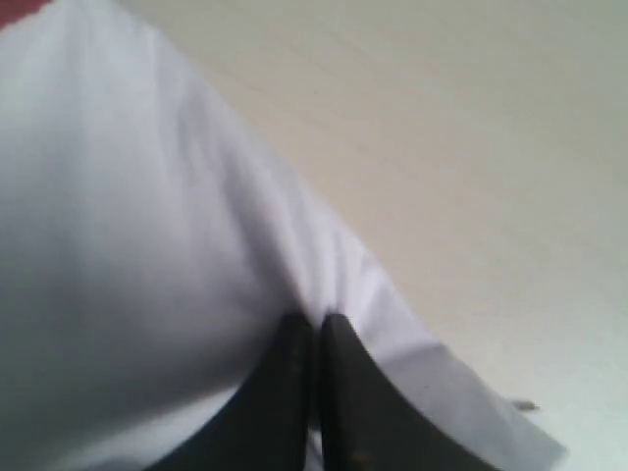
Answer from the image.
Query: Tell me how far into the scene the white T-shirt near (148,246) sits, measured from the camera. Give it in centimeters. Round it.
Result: around 12 centimeters
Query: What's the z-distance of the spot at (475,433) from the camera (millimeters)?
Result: around 146 millimeters
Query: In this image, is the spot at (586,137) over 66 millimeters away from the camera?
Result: yes
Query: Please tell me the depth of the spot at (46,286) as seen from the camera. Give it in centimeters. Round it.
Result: around 12 centimeters
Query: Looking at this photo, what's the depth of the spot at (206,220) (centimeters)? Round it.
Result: around 12 centimeters
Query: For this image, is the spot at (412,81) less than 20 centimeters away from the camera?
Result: yes
